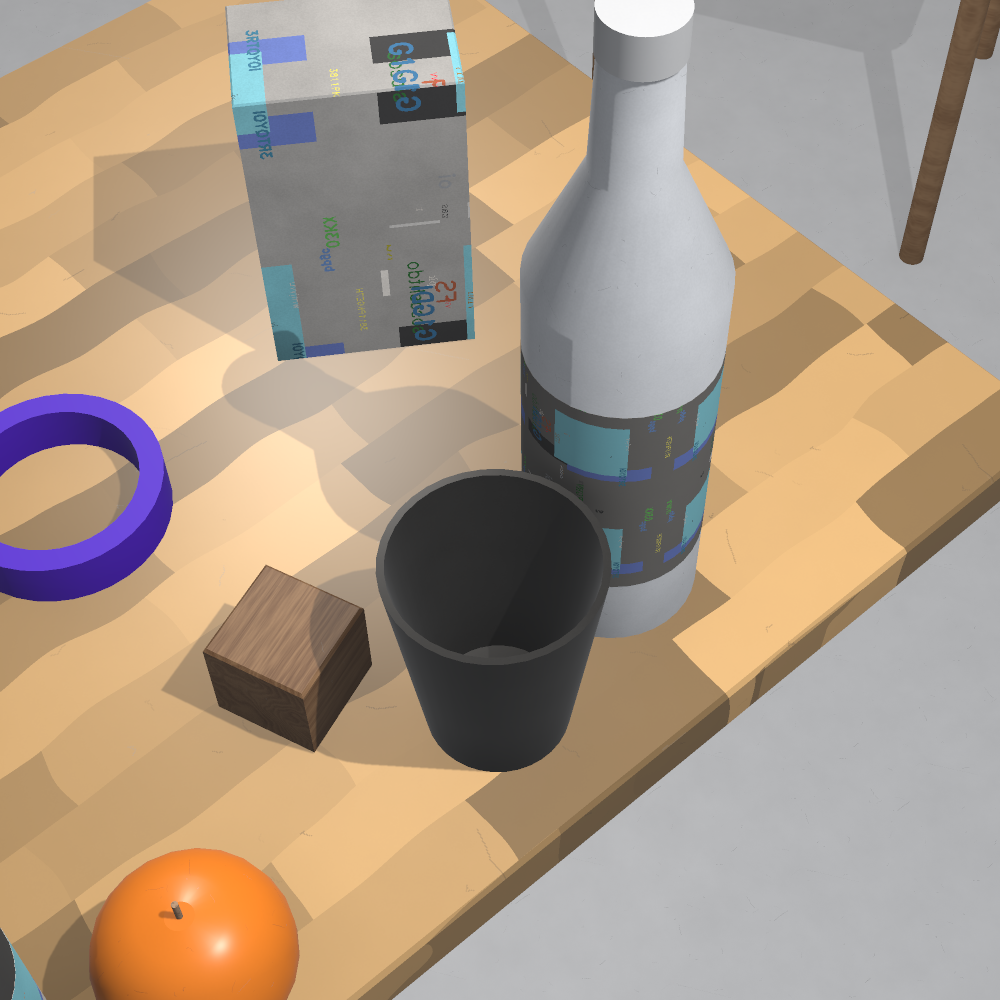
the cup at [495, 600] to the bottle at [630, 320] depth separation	12.9 centimeters
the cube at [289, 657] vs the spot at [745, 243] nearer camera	the cube at [289, 657]
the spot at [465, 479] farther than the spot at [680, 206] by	8.8 centimeters
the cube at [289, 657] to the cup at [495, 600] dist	8.9 centimeters
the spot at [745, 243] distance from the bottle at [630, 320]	31.0 centimeters
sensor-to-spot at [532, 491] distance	66.4 centimeters
